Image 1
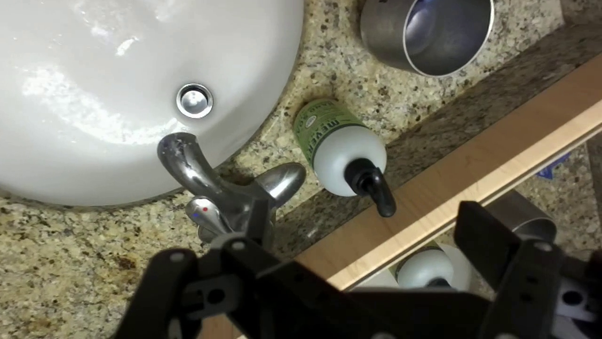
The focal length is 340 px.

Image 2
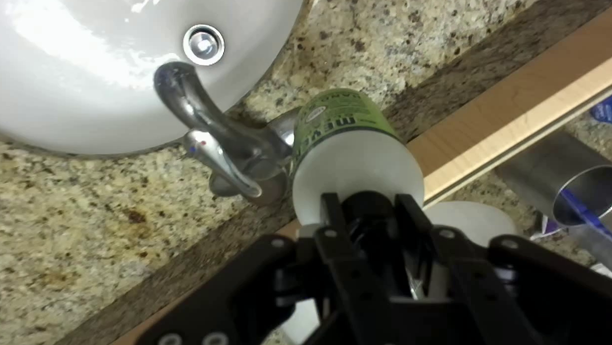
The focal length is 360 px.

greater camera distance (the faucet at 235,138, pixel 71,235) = pixel 71,235
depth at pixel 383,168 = 164 millimeters
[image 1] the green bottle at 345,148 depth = 285 millimeters
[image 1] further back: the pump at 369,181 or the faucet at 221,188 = the faucet
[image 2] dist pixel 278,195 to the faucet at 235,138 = 72 millimeters
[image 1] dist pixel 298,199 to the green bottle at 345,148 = 171 millimeters
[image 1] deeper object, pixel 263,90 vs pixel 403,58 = pixel 263,90
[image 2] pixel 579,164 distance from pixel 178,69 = 394 millimeters
